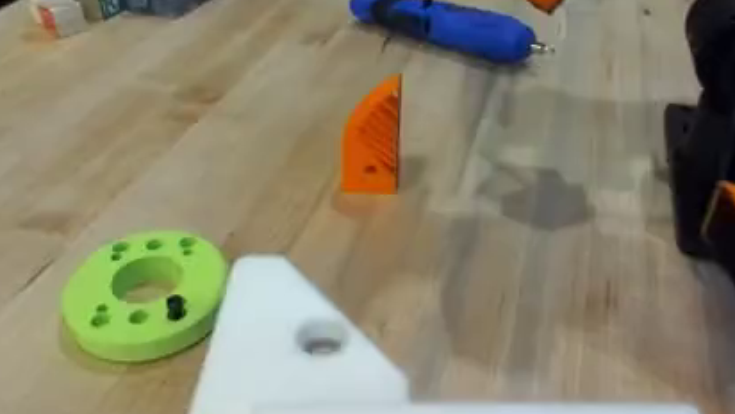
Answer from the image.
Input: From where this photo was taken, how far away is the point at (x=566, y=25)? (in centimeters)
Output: roughly 71.3 cm
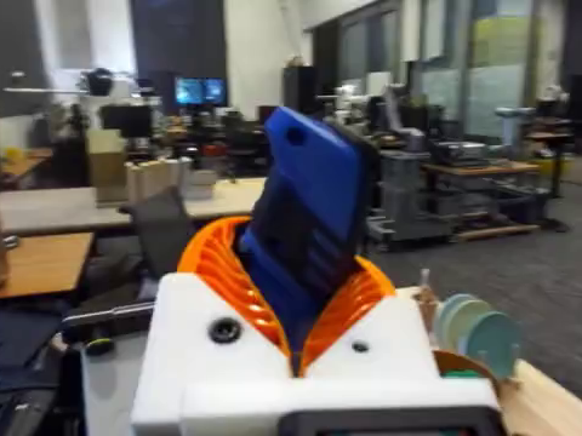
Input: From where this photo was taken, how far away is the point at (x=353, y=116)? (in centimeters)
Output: roughly 507.6 cm
